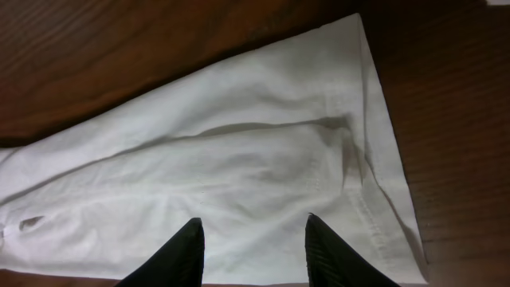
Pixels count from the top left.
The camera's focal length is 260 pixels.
How far does the hand need to go straight ahead to be even with the white cloth seen at [253, 146]? In centimeters, please.
Answer: 9.5
